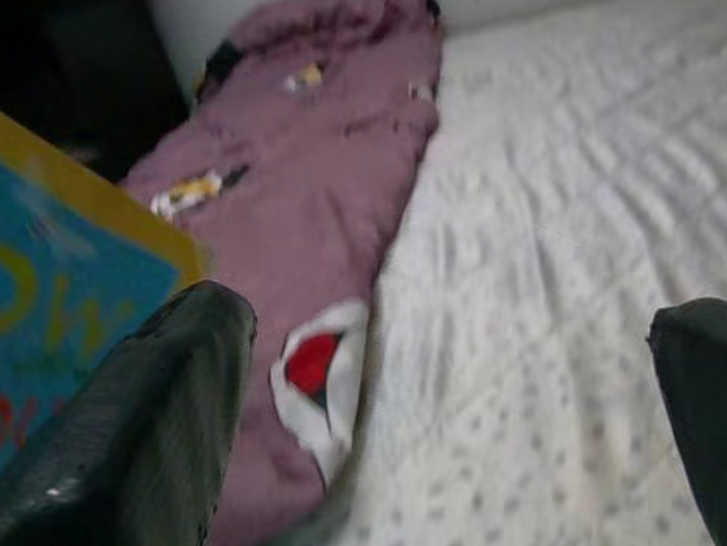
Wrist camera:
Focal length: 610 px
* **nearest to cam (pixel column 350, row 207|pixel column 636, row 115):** pixel column 350, row 207
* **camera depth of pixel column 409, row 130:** 71.2cm
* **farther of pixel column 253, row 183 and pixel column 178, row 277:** pixel column 253, row 183
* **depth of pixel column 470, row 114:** 77.0cm
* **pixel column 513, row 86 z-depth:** 83.2cm
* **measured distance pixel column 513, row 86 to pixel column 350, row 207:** 42.2cm
